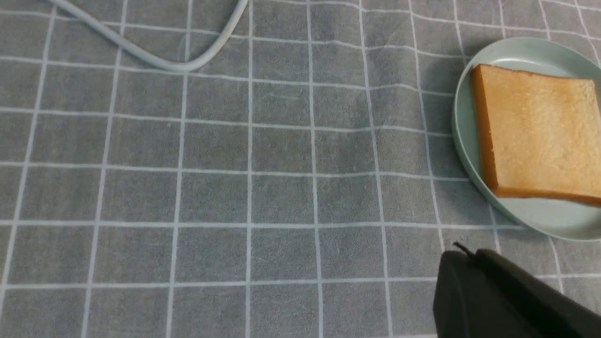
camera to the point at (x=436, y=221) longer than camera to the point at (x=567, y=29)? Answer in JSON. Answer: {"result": false}
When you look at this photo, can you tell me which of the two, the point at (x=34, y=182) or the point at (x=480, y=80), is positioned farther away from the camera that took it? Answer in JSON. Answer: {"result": "point at (x=480, y=80)"}
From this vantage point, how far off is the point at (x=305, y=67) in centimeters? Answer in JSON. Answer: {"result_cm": 34.0}
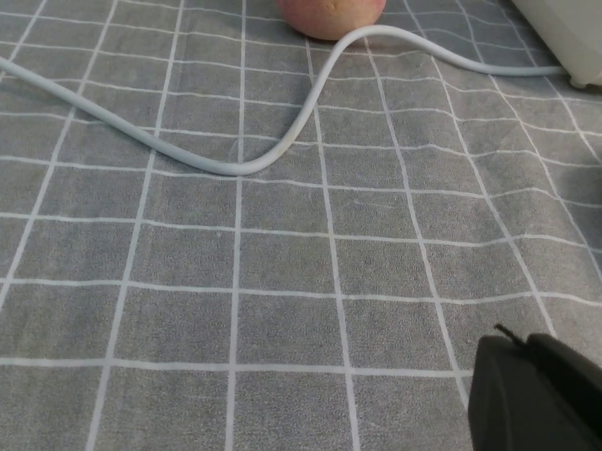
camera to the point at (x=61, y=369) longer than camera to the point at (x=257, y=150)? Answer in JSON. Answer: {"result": false}
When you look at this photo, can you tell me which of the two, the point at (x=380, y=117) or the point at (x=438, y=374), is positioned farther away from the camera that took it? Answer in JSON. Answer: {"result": "point at (x=380, y=117)"}
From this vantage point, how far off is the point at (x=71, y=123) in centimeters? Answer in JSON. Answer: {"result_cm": 29.8}
